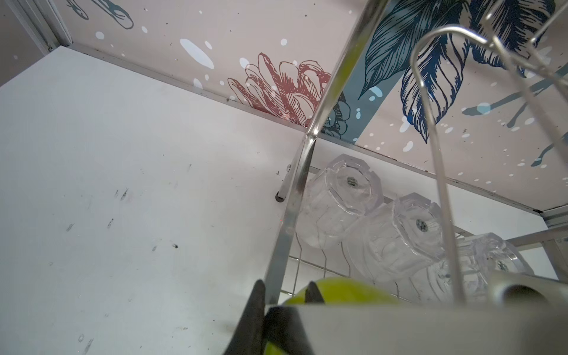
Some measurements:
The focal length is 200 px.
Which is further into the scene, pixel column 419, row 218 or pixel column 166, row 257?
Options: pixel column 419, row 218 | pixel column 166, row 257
pixel column 166, row 257
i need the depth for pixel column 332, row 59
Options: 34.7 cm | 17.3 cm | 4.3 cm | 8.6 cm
34.7 cm
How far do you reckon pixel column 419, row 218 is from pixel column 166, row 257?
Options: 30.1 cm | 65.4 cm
30.1 cm
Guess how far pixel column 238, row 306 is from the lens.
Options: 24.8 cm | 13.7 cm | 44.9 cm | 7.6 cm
24.8 cm
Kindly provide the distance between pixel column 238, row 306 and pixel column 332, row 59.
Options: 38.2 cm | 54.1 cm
38.2 cm
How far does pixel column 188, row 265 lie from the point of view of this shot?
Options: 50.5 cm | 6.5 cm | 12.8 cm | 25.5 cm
25.5 cm
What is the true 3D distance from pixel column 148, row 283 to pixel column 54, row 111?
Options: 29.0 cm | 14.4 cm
29.0 cm
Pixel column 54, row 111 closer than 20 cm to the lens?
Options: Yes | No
No
